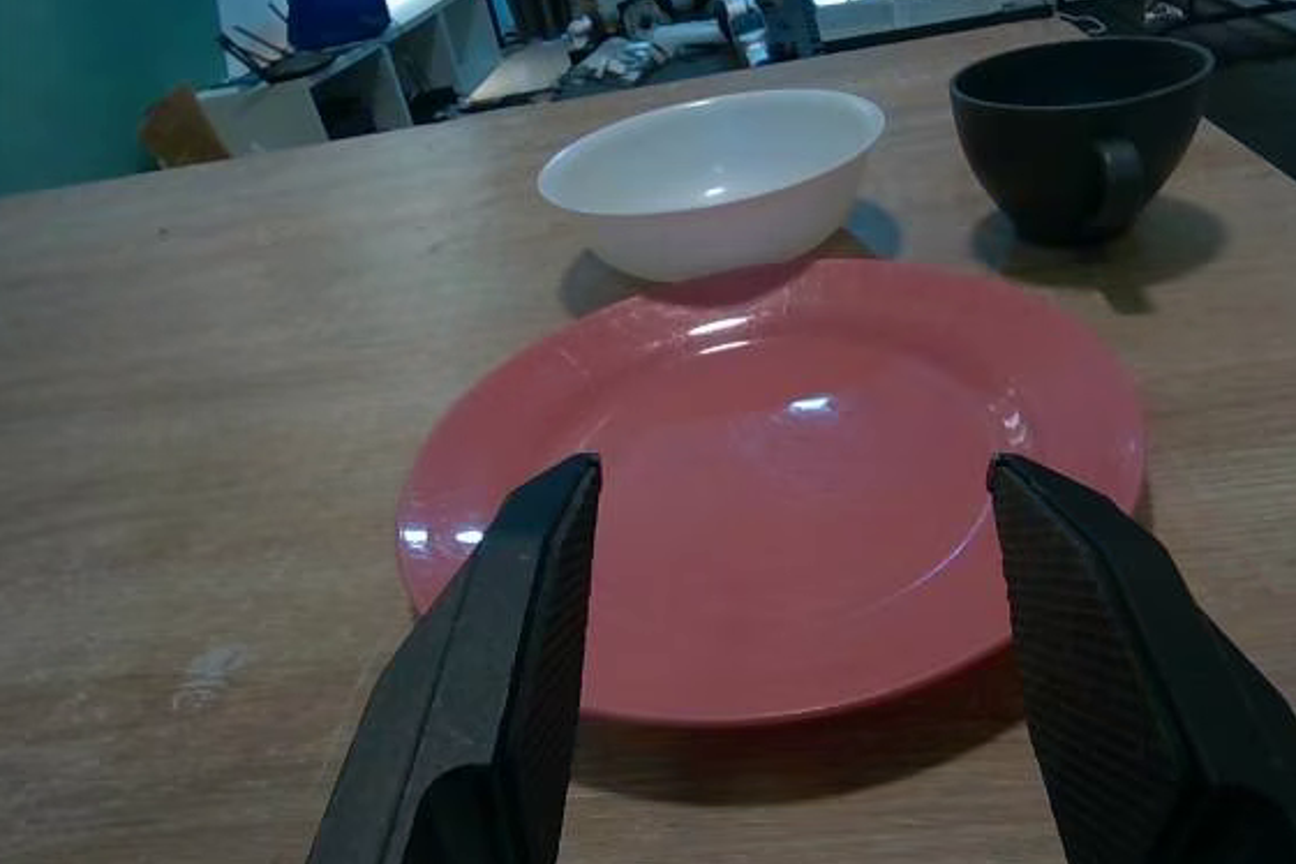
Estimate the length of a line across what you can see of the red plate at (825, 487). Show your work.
Physical size ≈ 20.3 cm
Edge pixels: (401, 569), (1143, 426)
Apparent size = √((1143 - 401)² + (569 - 426)²) = 756 px
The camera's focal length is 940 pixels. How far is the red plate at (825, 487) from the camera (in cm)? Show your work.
Distance from the camera = focal length · physical size / apparent size = 940 · 20.3 / 756 = 25.2 cm
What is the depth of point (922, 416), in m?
0.288
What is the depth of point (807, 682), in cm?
19.9
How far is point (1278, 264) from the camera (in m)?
0.335
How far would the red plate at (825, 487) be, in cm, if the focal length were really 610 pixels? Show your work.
Distance from the camera = focal length · physical size / apparent size = 610 · 20.3 / 756 = 16.4 cm
